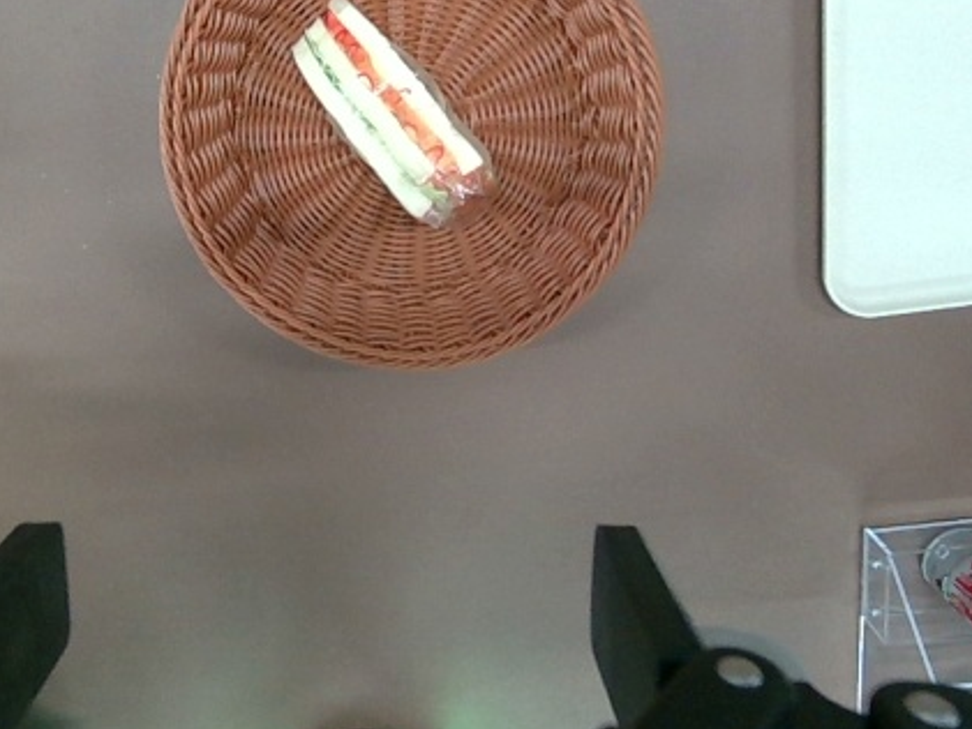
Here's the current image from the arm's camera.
Can you see if the round reddish-brown wicker basket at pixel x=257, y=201 is left of the fingertips?
yes

Find the gripper displacement, left-right and up-down in the camera view, that aligns it with the sandwich. No need to be exact.
The move is 0.01 m to the right and 0.07 m up.

Which one, up or down in the camera frame, makes the tool point straight at the round reddish-brown wicker basket?
Up from the camera's view.

In the approach direction, what's the distance between the fingertips and the sandwich? No need to be exact.
I'd say 0.33 m.

